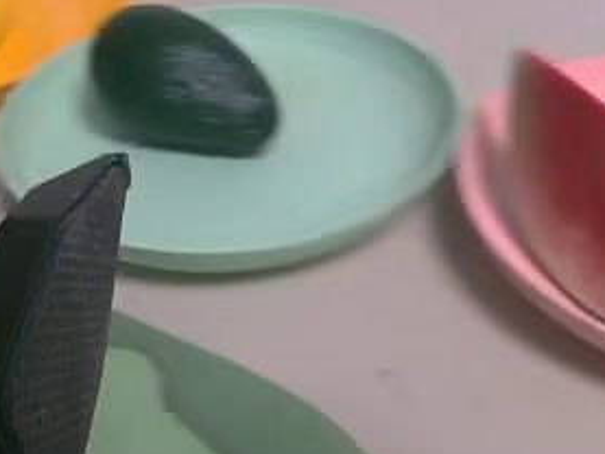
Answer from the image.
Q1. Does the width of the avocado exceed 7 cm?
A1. no

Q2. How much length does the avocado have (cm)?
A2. 8.2

